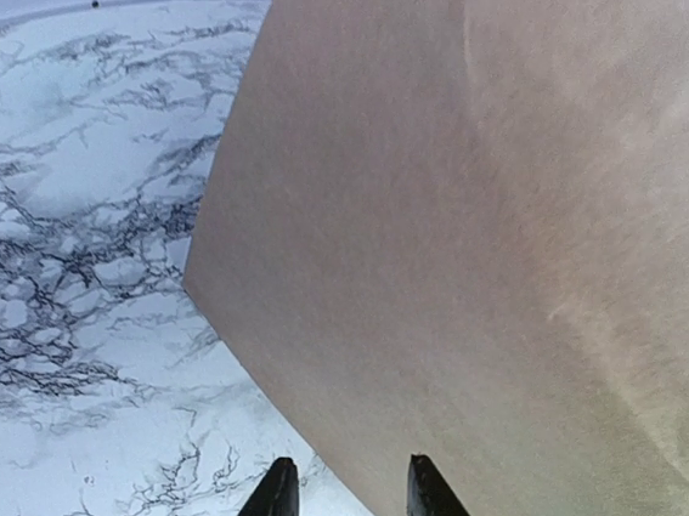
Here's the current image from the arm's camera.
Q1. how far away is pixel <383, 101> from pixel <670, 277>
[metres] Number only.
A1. 0.076

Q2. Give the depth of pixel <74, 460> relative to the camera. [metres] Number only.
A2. 0.213

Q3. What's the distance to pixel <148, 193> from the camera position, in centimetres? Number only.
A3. 30.9

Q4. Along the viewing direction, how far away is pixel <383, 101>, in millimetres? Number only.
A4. 95

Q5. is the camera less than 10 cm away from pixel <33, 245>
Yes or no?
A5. no

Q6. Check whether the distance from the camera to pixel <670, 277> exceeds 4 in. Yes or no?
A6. no

